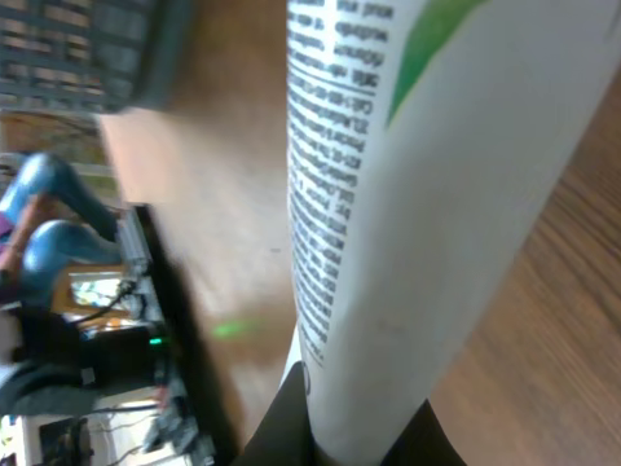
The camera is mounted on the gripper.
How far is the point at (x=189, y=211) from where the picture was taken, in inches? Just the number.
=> 17.8
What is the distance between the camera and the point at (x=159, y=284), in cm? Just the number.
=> 47.9
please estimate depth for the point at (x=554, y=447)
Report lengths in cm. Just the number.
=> 17.1
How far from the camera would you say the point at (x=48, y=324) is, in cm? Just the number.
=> 37.0
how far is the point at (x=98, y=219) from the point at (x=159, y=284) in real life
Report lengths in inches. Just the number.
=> 58.7
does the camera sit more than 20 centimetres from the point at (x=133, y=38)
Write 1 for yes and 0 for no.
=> 1
